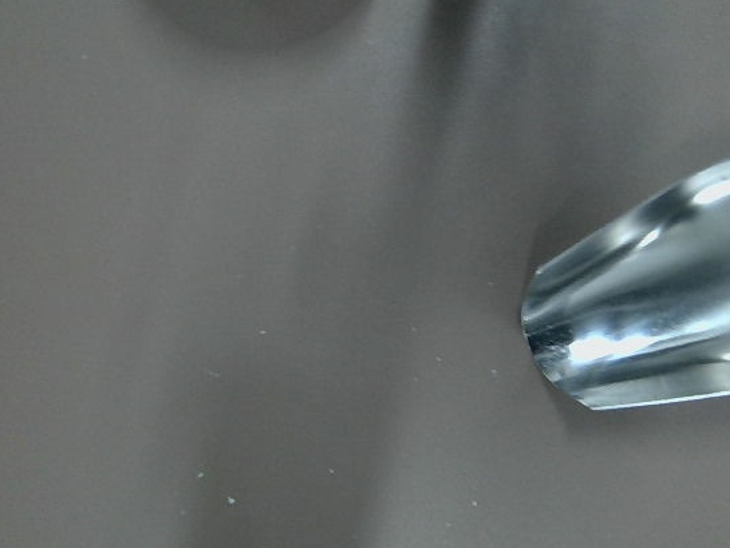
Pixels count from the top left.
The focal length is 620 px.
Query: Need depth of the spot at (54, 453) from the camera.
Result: Maybe 310 mm.
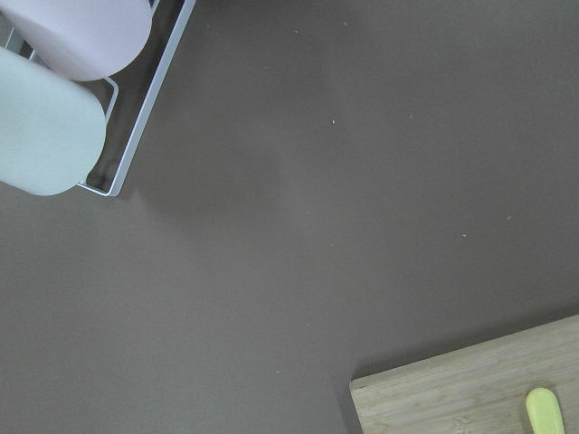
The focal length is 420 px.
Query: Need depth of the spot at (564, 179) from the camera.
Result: Maybe 320 mm.
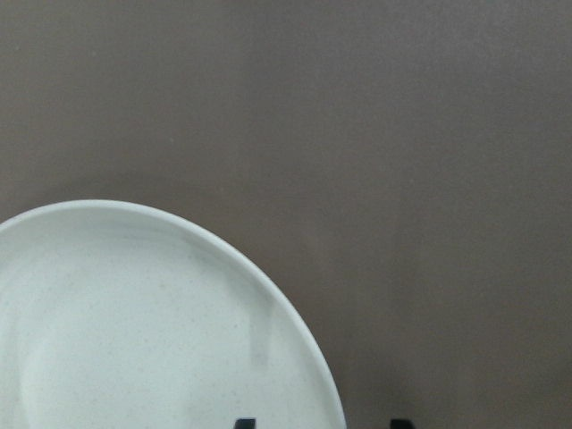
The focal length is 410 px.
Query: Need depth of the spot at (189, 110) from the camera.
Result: Maybe 178 mm.
